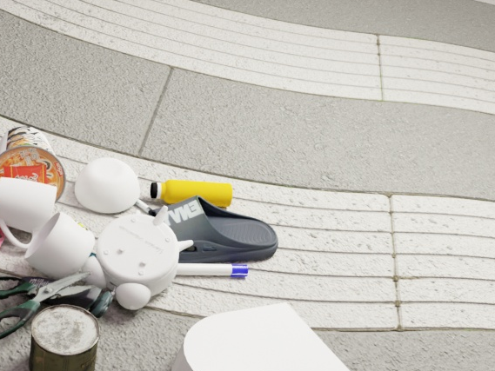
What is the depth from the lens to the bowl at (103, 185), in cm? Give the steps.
Opposite edges: (73, 188), (140, 188)
True size parallel to the image plane ≈ 11.5 cm
Apparent size = 140 - 73 = 67 px
Focal length ≈ 800 px
Depth = focal length · true size / apparent size = 800 · 11.5 / 67 = 137.3 cm
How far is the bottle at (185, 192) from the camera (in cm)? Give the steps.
Opposite edges: (150, 190), (232, 195)
True size parallel to the image plane ≈ 14.8 cm
Apparent size = √((232 - 150)² + (195 - 190)²) = 82 px
Depth = focal length · true size / apparent size = 800 · 14.8 / 82 = 144.4 cm
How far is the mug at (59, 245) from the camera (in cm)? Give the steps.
Opposite edges: (77, 222), (41, 273)
True size parallel to the image plane ≈ 9.4 cm
Apparent size = √((77 - 41)² + (273 - 222)²) = 62 px
Depth = focal length · true size / apparent size = 800 · 9.4 / 62 = 121.3 cm
